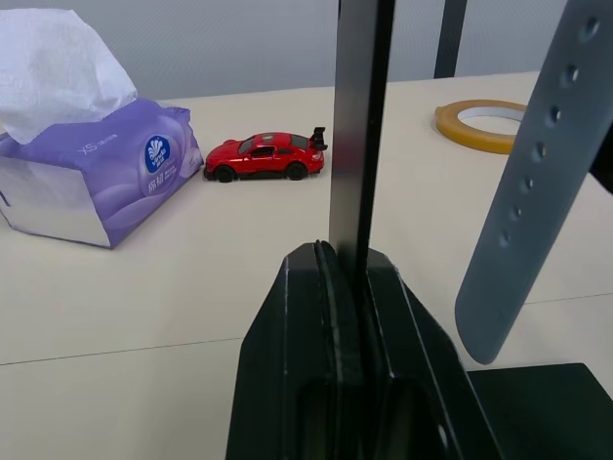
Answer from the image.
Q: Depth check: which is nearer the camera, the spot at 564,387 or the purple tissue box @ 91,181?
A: the spot at 564,387
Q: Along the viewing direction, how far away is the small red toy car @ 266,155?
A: 310mm
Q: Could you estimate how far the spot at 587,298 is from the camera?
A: 199mm
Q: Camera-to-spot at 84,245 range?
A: 251mm
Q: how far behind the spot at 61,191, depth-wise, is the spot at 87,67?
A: 41mm
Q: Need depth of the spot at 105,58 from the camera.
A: 285mm
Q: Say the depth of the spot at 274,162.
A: 310mm
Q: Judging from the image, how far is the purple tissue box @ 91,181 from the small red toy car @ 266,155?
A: 133mm
